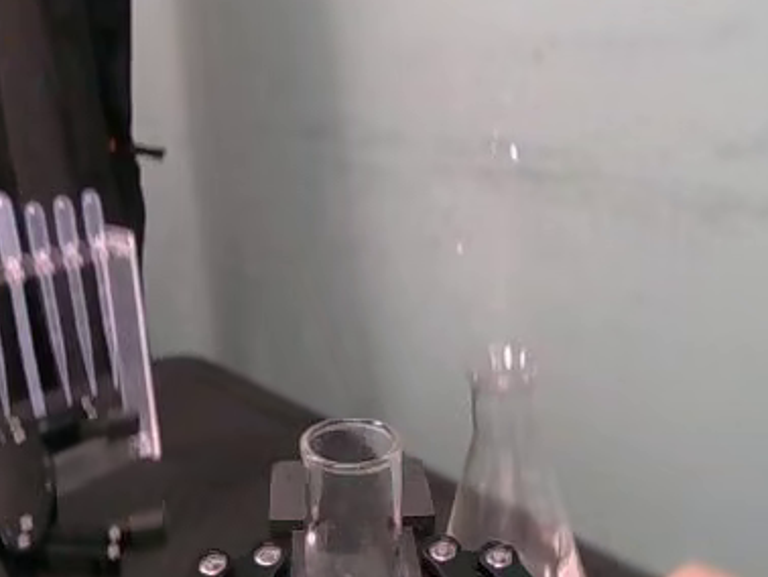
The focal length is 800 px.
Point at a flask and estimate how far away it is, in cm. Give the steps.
Pixel: (506, 500)
Opposite edges: (451, 511), (555, 485)
Span in pixels = sqrt((555 - 451)^2 + (511 - 485)^2) = 107 px
Real span ≈ 6.0 cm
Depth = focal length * real span / span in pixels = 800 * 6.0 / 107 = 44.9 cm
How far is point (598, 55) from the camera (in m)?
0.744
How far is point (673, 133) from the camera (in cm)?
69.9
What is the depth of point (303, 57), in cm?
110.6
